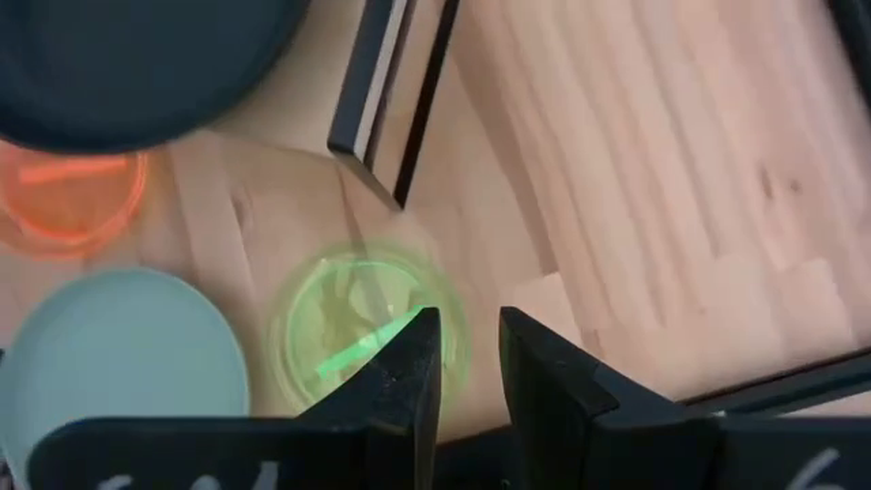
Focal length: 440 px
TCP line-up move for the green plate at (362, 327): 6.5 centimeters left / 12.4 centimeters down.
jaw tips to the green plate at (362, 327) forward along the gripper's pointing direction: 20.6 centimeters.
